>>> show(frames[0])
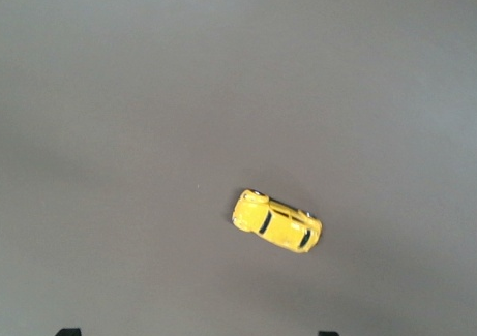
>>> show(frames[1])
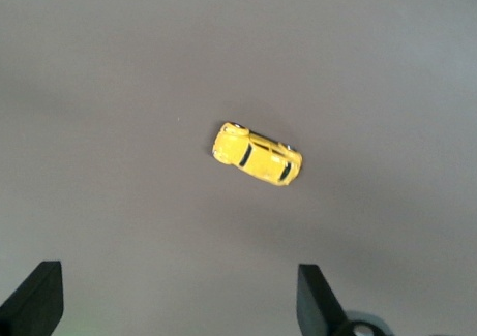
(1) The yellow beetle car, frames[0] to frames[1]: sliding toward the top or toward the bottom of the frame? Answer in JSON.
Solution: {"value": "toward the top"}
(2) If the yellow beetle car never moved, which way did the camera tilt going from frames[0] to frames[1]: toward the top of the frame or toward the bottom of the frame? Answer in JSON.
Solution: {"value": "toward the bottom of the frame"}
